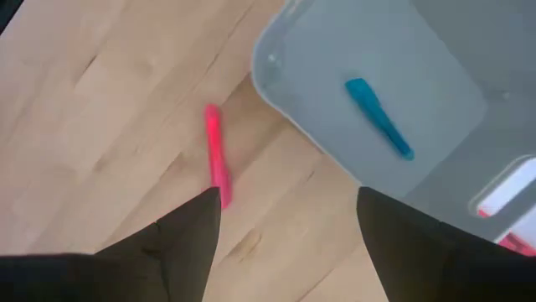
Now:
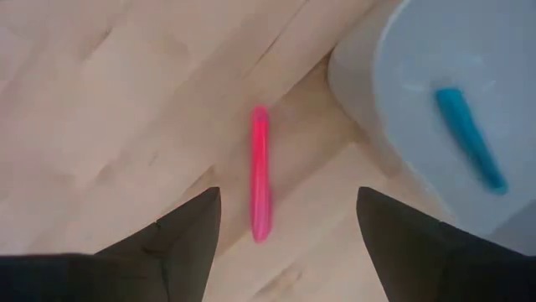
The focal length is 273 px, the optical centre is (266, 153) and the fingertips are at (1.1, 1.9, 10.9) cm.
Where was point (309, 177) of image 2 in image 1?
[256, 157]
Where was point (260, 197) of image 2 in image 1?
[218, 176]
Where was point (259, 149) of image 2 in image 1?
[214, 139]
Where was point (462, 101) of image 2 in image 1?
[368, 88]
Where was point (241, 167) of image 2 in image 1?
[202, 152]
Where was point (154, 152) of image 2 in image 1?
[135, 145]
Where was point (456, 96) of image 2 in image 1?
[362, 84]
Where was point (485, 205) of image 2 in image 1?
[399, 170]
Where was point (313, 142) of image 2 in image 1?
[255, 130]
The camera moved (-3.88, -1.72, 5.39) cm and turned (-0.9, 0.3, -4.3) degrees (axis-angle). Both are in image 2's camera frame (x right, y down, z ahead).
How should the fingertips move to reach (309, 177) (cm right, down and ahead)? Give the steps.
In image 1: (256, 157)
Lens distortion: small
Corrected for the turn = (256, 157) rotated by (0.9, -0.3, 4.3) degrees = (254, 152)
Disparity in x = 254 - 309 = -55 px
Pixels from centre = 254 - 266 = -12 px
Depth = (focal length × move right - pixels from centre × move ahead) / disparity = (273 × (-3.88) - (-12) × 5.39) / (-55) = (-1059.24 - (-64.68)) / (-55) = -994.56 / (-55) = 18.1 cm
Right of the camera = (x - centre x) × depth / focal length = (309 - 266) × 18.1 / 273 = 2.9 cm
Down from the camera = (y - centre y) × depth / focal length = (177 - 153) × 18.1 / 273 = 1.6 cm
Offset = (right, down, depth) - fingertips = (2.9, 1.6, 18.1) - (1.1, 1.9, 10.9) = (1.8, -0.3, 7.2) cm
Between the fingers? no
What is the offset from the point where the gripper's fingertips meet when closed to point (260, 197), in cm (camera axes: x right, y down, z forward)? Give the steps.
In image 1: (218, 176)
Lens distortion: small
Corrected for the turn = (218, 176) rotated by (0.9, -0.3, 4.3) degrees = (215, 168)
Disparity in x = 215 - 260 = -45 px
Pixels from centre = 215 - 266 = -51 px
Depth = (focal length × move right - pixels from centre × move ahead) / disparity = (273 × (-3.88) - (-51) × 5.39) / (-45) = (-1059.24 - (-274.89)) / (-45) = -784.35 / (-45) = 17.4 cm
Right of the camera = (x - centre x) × depth / focal length = (260 - 266) × 17.4 / 273 = -0.4 cm
Down from the camera = (y - centre y) × depth / focal length = (197 - 153) × 17.4 / 273 = 2.8 cm
Offset = (right, down, depth) - fingertips = (-0.4, 2.8, 17.4) - (1.1, 1.9, 10.9) = (-1.5, 0.9, 6.5) cm
Between the fingers? no
